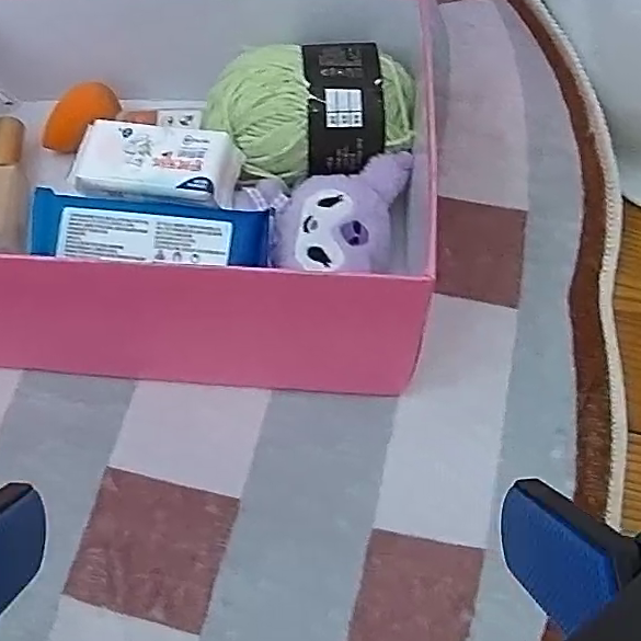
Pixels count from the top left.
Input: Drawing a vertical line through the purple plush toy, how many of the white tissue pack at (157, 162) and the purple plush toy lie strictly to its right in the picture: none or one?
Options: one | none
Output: none
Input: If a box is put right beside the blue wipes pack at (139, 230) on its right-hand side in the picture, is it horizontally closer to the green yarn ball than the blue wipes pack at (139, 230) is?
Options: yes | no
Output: yes
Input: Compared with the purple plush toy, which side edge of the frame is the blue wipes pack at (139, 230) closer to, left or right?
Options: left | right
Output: left
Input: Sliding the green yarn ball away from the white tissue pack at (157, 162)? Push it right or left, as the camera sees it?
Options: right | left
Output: right
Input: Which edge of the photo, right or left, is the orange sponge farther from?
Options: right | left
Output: right
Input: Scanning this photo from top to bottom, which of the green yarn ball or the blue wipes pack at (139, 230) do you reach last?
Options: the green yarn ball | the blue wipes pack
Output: the blue wipes pack
